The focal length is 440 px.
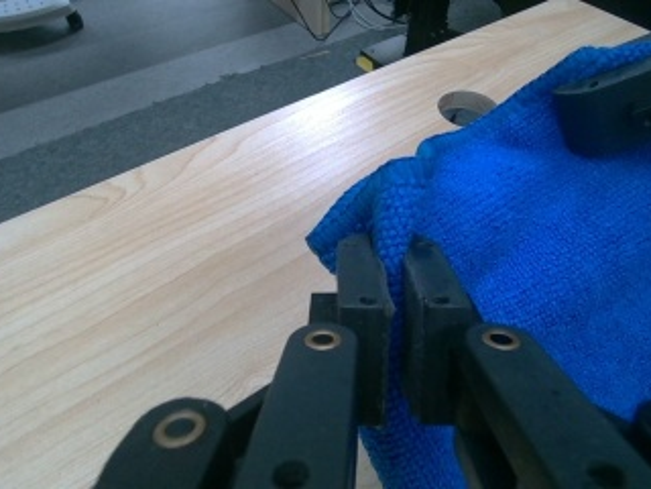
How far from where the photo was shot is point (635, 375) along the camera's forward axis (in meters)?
0.120

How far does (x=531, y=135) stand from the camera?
13.5 centimetres

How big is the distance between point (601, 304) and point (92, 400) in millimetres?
211

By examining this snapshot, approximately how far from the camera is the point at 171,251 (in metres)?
0.258

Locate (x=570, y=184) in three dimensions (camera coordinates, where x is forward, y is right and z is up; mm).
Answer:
(133, 76, 18)

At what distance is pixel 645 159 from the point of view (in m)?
0.132

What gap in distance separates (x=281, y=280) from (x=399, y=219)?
0.528ft

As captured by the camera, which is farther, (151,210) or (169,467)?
(151,210)

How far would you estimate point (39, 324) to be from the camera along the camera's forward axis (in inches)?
9.01

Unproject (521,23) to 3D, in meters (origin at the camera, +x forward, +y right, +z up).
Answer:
(0.431, 0.196, 0.220)

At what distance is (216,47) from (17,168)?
708mm

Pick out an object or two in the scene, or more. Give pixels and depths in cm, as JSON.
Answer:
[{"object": "cloth", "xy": [597, 265], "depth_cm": 13.0}]

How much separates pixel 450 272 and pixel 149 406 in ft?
0.572

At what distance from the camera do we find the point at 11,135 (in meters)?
1.196

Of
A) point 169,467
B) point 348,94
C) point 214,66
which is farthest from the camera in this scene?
point 214,66

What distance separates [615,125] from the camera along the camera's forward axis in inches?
4.77

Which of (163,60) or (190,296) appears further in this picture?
(163,60)

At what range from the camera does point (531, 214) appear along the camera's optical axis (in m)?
0.130
